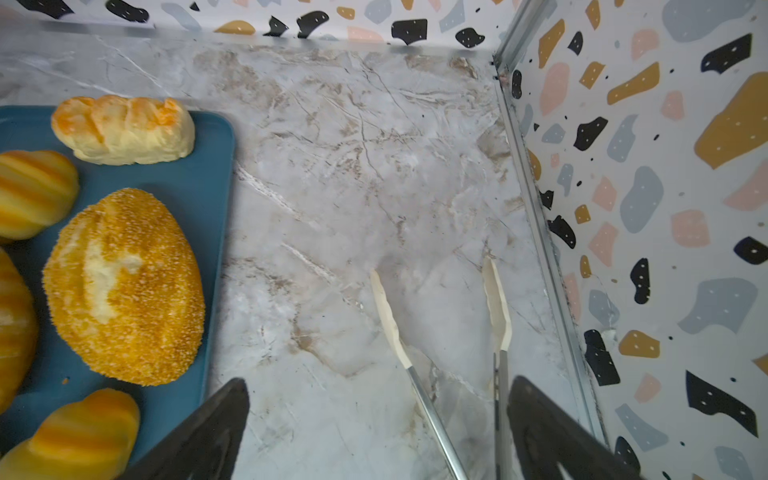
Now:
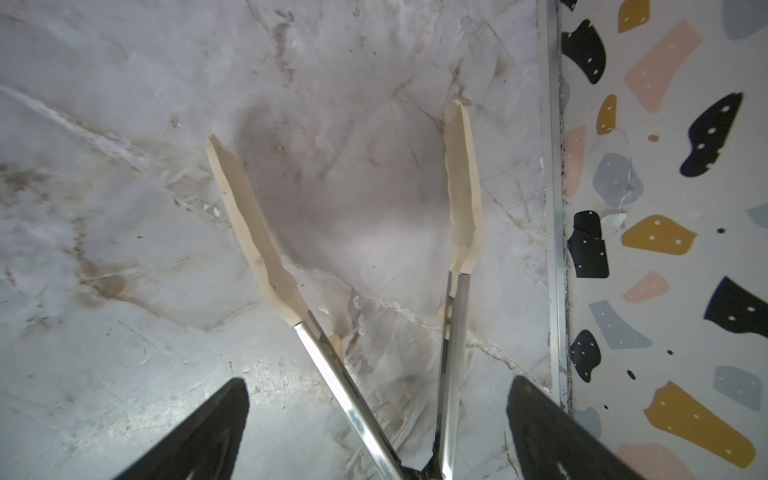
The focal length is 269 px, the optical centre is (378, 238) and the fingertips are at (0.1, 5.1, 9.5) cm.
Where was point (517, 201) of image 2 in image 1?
[533, 314]
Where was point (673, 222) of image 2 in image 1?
[643, 334]
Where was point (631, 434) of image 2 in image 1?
out of view
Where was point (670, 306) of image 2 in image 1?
[666, 401]
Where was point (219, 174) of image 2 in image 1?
[378, 282]
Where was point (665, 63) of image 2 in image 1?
[605, 241]
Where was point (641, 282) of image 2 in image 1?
[642, 383]
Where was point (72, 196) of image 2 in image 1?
[299, 293]
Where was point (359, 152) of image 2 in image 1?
[435, 280]
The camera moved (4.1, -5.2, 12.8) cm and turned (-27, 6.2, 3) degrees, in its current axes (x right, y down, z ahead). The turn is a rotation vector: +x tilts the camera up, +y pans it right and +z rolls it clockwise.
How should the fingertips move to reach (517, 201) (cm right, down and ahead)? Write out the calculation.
In image 1: (533, 314)
Lens distortion: small, but non-square pixels can throw off triangulation
Depth ≈ 18.7 cm
Right of the camera ≈ 9.6 cm
Down from the camera ≈ -2.4 cm
Offset = (right, down, depth) − fingertips = (9.6, -2.4, 18.7) − (0.1, 5.1, 9.5) = (9.5, -7.5, 9.2) cm
Between the fingers? no
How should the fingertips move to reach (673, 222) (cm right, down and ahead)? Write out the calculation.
In image 1: (643, 334)
Lens distortion: small
With the camera's turn undone = (643, 334) rotated by (27, -6.2, -3) degrees = (584, 189)
Disparity in x = 584 − 673 = -89 px
Pixels from centre = 584 − 378 = 206 px
Depth = (focal length × move right − pixels from centre × move ahead) ÷ disparity = (269 × 4.1 − 206 × 12.8) ÷ (-89) = (1102.9 − 2636.8) ÷ (-89) = -1533.9 ÷ (-89) = 17.2 cm
Right of the camera = (x − centre x) × depth ÷ focal length = (673 − 378) × 17.2 ÷ 269 = 18.9 cm
Down from the camera = (y − centre y) × depth ÷ focal length = (222 − 238) × 17.2 ÷ 269 = -1.0 cm
Offset = (right, down, depth) − fingertips = (18.9, -1.0, 17.2) − (0.1, 5.1, 9.5) = (18.8, -6.1, 7.7) cm
Between the fingers? no
